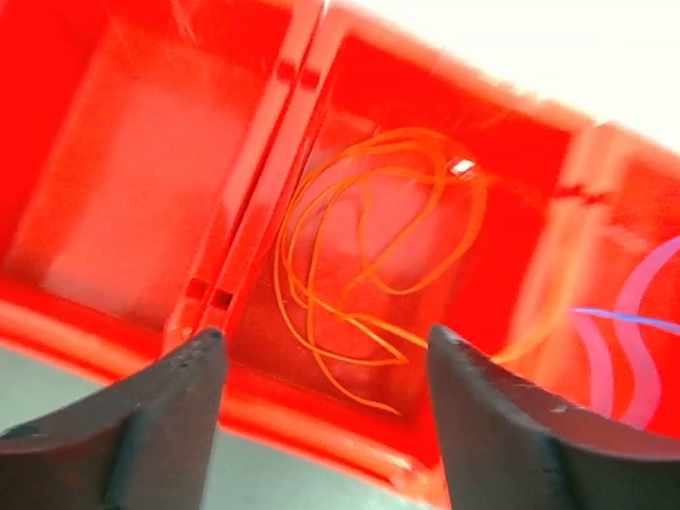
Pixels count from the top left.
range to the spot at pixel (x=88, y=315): 0.227 m.
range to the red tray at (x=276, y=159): 0.188 m.
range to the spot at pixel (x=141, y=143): 0.256 m.
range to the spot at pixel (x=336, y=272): 0.262 m.
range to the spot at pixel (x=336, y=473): 0.254 m.
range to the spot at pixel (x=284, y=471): 0.252 m.
